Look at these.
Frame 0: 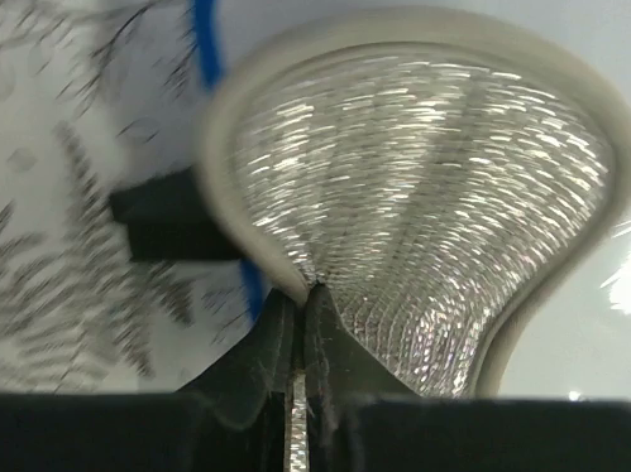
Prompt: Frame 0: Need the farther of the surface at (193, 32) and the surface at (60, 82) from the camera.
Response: The surface at (193, 32).

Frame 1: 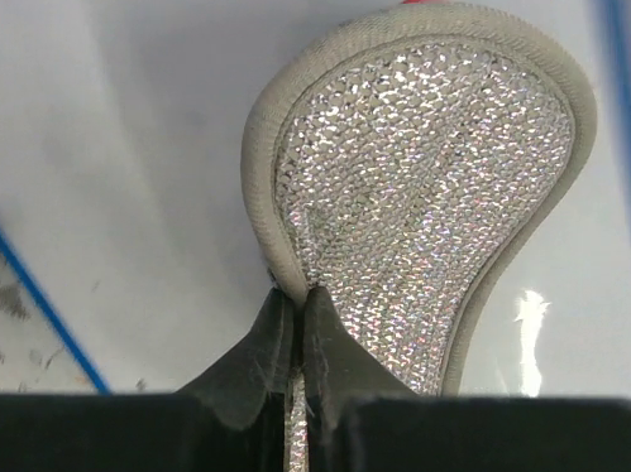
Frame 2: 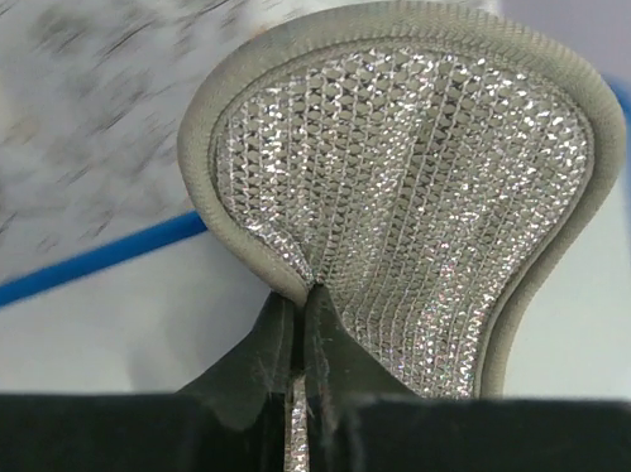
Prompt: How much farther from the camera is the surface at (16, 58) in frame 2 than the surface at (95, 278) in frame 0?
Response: 0.04 meters.

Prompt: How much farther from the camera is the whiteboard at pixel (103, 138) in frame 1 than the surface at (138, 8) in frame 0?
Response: 0.04 meters.

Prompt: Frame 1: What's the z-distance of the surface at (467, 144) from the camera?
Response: Approximately 0.13 meters.

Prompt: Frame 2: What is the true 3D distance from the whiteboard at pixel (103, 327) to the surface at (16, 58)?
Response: Approximately 0.10 meters.

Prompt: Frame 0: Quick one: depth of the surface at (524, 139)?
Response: Approximately 0.13 meters.

